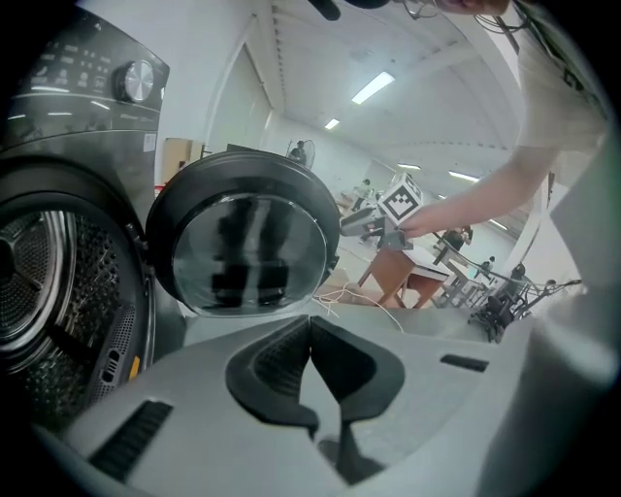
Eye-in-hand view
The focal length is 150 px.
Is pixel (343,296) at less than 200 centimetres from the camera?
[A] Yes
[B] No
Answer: A
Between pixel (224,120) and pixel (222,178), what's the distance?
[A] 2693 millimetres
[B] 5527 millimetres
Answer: A
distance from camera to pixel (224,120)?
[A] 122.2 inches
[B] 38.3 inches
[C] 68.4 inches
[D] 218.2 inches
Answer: C
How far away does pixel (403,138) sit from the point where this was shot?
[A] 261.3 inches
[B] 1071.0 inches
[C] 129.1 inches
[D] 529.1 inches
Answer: C
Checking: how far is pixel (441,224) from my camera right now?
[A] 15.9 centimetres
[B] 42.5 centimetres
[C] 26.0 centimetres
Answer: C
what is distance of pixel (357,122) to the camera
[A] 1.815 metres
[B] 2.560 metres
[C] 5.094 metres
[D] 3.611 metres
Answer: D
